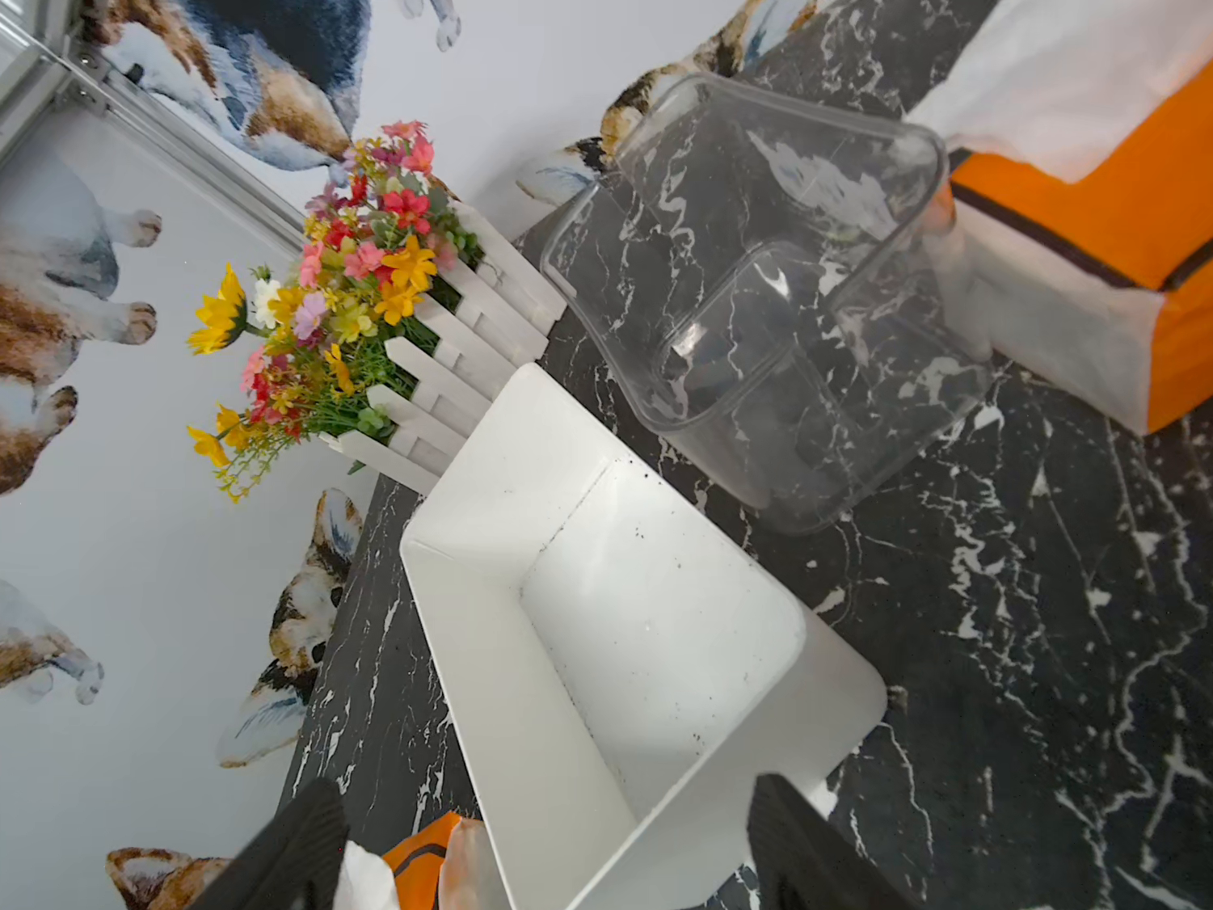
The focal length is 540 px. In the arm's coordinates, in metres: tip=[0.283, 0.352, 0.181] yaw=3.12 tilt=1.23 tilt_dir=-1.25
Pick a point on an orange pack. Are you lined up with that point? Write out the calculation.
Orange pack: pixel (1155, 271)
Going straight down, the gripper lands at: (874, 864)
Offset right in the picture ≈ 0.135 m
Offset up in the picture ≈ 0.125 m
Picture right, in the arm's axes = (cos(yaw), sin(yaw)) = (cos(3.12), sin(3.12)) = (-1.000, 0.022)
Picture up, in the arm's axes = (-sin(yaw), cos(yaw)) = (-0.022, -1.000)
Move = offset right × picture right + offset up × picture up = 0.135 × (-1.000, 0.022) + 0.125 × (-0.022, -1.000) = (-0.138, -0.122) m
Target = tip + move = (0.283, 0.352) + (-0.138, -0.122) = (0.145, 0.230) m
Length of the move = √((-0.138)² + (-0.122)²) = 0.184 m
Lined up (within 0.02 m)? 0.184 ≥ 0.02, so no
